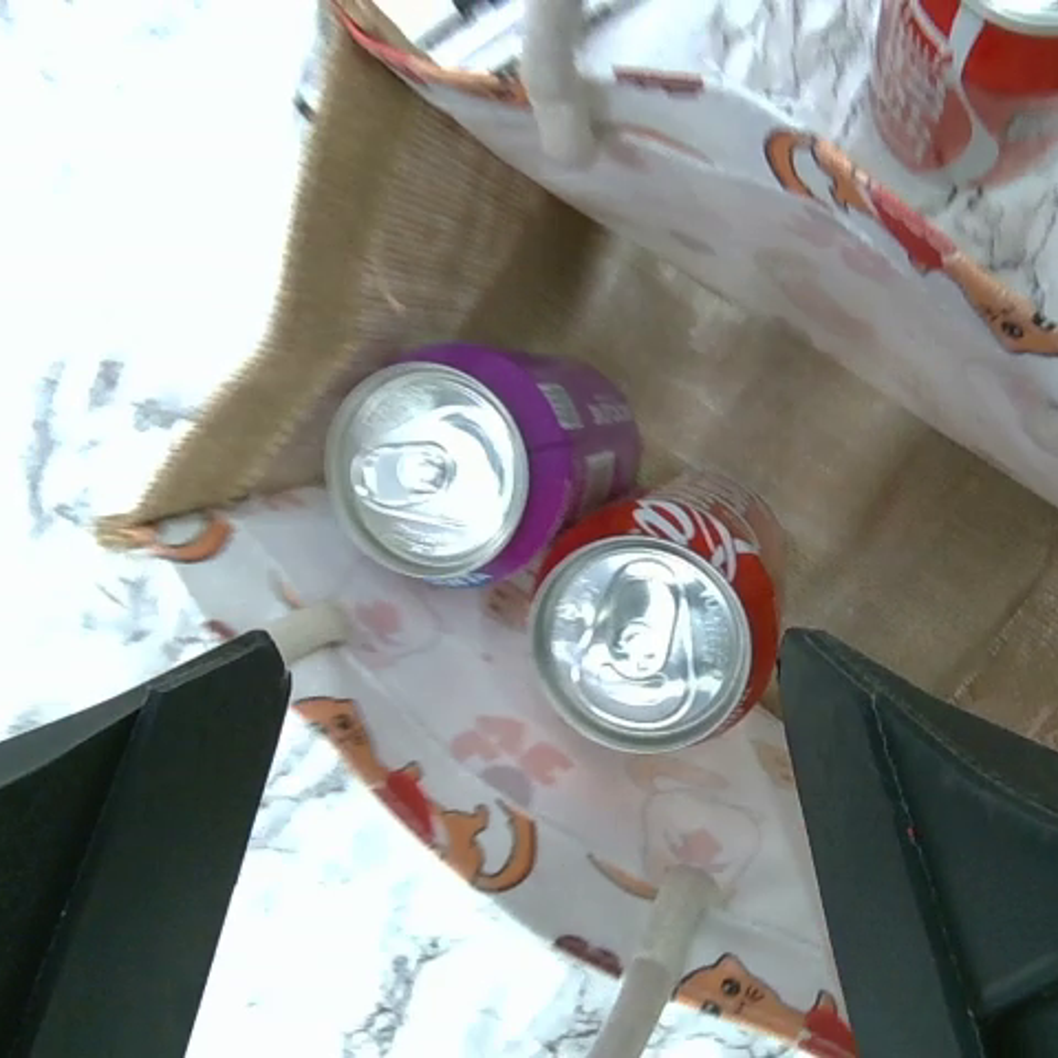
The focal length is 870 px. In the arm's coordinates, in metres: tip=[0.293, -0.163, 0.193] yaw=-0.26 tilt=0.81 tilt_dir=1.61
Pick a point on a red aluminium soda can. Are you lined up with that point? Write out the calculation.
Red aluminium soda can: pixel (655, 616)
Going straight down, the gripper lands at: (613, 590)
Offset right in the image ≈ 0.011 m
Offset up in the image ≈ -0.005 m
Image right, in the arm's axes = (cos(yaw), sin(yaw)) = (cos(-0.26), sin(-0.26)) = (0.966, -0.257)
Image up, in the arm's axes = (-sin(yaw), cos(yaw)) = (0.257, 0.966)
Move = offset right · image right + offset up · image up = 0.011 · (0.966, -0.257) + (-0.005) · (0.257, 0.966) = (0.009, -0.008) m
Goal = tip + move = (0.293, -0.163) + (0.009, -0.008) = (0.302, -0.171) m
Distance to move = √(0.009² + (-0.008)²) = 0.012 m
Lined up (within 0.02 m)? 0.012 < 0.02, so yes
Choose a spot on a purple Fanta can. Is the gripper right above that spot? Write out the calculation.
Purple Fanta can: pixel (468, 450)
Going straight down, the gripper lands at: (613, 590)
Offset right in the image ≈ -0.037 m
Offset up in the image ≈ 0.033 m
Image right, in the arm's axes = (cos(yaw), sin(yaw)) = (cos(-0.26), sin(-0.26)) = (0.966, -0.257)
Image up, in the arm's axes = (-sin(yaw), cos(yaw)) = (0.257, 0.966)
Move = offset right · image right + offset up · image up = -0.037 · (0.966, -0.257) + 0.033 · (0.257, 0.966) = (-0.027, 0.041) m
Goal = tip + move = (0.293, -0.163) + (-0.027, 0.041) = (0.266, -0.122) m
Distance to move = √((-0.027)² + 0.041²) = 0.049 m
Lined up (within 0.02 m)? 0.049 ≥ 0.02, so no
